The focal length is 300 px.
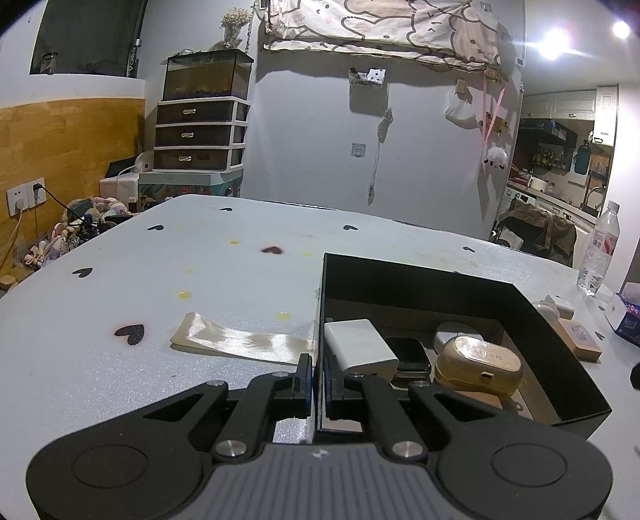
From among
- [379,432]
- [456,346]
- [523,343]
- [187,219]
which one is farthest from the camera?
[187,219]

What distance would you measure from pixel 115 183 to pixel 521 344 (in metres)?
1.25

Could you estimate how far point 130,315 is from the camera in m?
0.24

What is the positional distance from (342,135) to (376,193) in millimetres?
276

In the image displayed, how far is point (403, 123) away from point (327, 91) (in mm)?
318

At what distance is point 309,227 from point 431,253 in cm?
22.0

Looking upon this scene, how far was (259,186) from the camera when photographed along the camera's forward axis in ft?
3.86

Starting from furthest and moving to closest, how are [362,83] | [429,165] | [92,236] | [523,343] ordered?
[429,165]
[362,83]
[92,236]
[523,343]

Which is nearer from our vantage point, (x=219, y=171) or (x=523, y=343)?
(x=523, y=343)

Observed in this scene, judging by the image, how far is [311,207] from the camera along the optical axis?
2.073 ft

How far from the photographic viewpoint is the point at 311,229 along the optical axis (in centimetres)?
51.4

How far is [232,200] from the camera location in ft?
2.04

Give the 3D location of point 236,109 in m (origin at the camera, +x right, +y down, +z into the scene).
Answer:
(-0.295, -0.646, 0.882)

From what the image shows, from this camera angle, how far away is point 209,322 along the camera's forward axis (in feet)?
0.79

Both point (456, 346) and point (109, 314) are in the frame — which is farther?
point (109, 314)

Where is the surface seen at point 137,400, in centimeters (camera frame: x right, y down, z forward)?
(-12.1, 7.2, 16.3)

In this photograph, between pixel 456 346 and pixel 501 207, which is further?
pixel 501 207

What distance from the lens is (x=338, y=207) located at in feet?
3.89

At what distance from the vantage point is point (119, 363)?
18.6 centimetres

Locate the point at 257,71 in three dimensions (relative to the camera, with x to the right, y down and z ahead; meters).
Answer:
(-0.250, -0.883, 0.940)

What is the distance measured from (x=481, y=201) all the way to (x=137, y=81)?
1613 mm

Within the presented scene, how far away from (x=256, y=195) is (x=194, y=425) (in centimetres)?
123.4

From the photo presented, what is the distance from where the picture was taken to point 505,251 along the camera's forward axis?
591 mm
